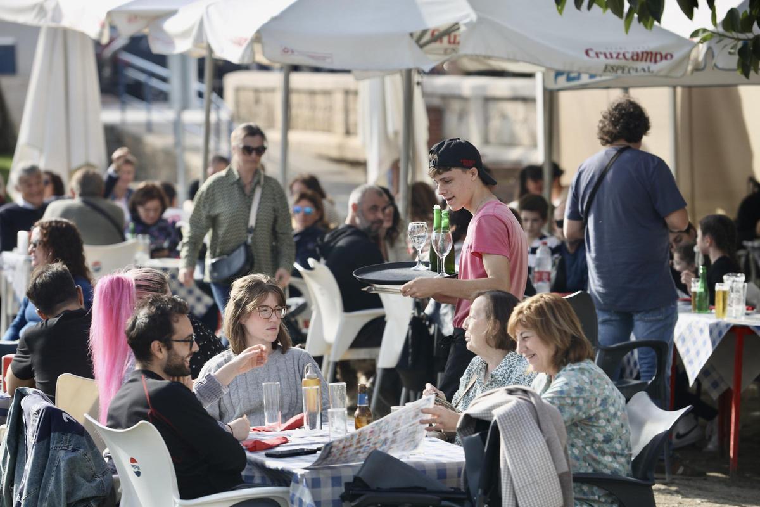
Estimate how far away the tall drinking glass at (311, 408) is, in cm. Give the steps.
Endpoints: (311, 386), (313, 431)
Real size ~ 17.1 cm
Size in pixels = sqrt((313 - 311)**2 + (431 - 386)**2) = 45 px
Focal length ~ 2270 px
Distance from the camera = focal length * real size / size in pixels = 2270 * 17.1 / 45 = 862.6 cm
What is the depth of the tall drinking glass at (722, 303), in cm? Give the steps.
Endpoints: (722, 282), (720, 318)
Real size ~ 20.0 cm
Size in pixels = sqrt((722 - 720)**2 + (318 - 282)**2) = 36 px
Distance from the camera = focal length * real size / size in pixels = 2270 * 20.0 / 36 = 1261.1 cm
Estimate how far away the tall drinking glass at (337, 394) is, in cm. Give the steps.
Endpoints: (337, 382), (337, 408)
Real size ~ 9.7 cm
Size in pixels = 408 - 382 = 26 px
Distance from the camera = focal length * real size / size in pixels = 2270 * 9.7 / 26 = 846.9 cm
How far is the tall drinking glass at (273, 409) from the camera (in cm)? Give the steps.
Endpoints: (271, 382), (273, 430)
Real size ~ 18.7 cm
Size in pixels = sqrt((273 - 271)**2 + (430 - 382)**2) = 48 px
Distance from the camera = focal length * real size / size in pixels = 2270 * 18.7 / 48 = 884.4 cm
